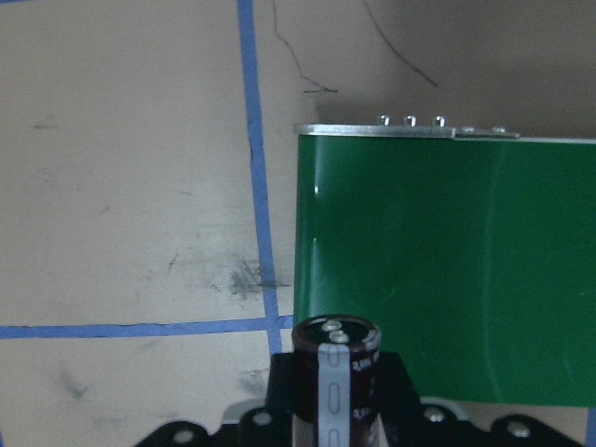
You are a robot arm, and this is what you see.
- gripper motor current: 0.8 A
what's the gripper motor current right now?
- it's reading 0.8 A.
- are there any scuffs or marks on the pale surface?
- yes, there are dark scuffs and scratches in several spots.
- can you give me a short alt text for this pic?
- a dark cylinder at the gripper, in front of a green panel on a scuffed pale surface marked with blue lines.
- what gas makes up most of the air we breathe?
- it's nitrogen, at about 78 percent.
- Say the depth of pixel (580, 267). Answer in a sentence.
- That's 23.2 centimeters.
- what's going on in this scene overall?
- a dark gripper at the bottom of the view has a shiny dark brown cylinder with a pale stripe at its fingers. behind it is a smooth green panel with a metallic edge along the top. the pale surface around it is scuffed and crossed by blue lines.
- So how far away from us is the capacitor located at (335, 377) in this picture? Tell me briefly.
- 13.5 centimeters or so.
